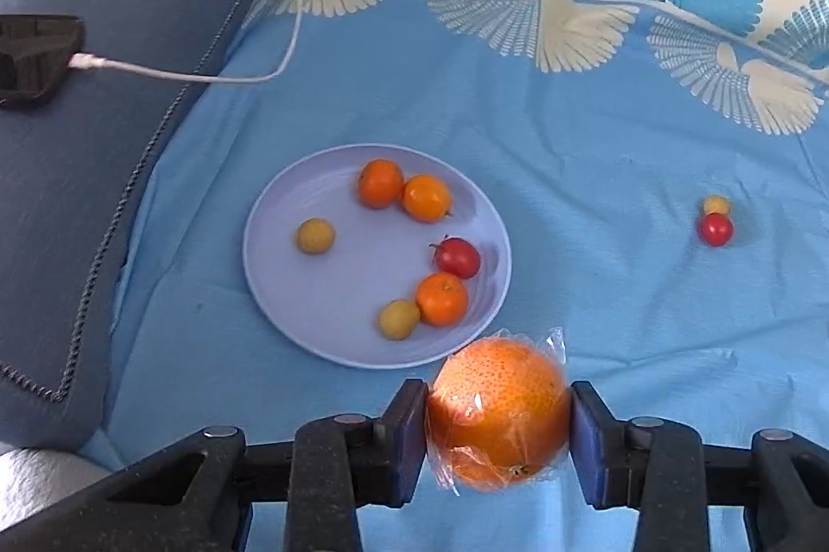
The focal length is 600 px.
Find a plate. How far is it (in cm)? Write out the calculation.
Pixel: (287, 269)
Endpoints: (242, 256), (511, 256)
Span in pixels = 511 - 242 = 269 px
Real span: about 19.3 cm
Depth = focal length * real span / span in pixels = 600 * 19.3 / 269 = 43.0 cm
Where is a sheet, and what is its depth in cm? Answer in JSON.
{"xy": [798, 309], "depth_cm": 49.7}
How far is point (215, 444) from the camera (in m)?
0.088
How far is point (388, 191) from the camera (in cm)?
43.8
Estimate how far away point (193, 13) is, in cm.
41.6
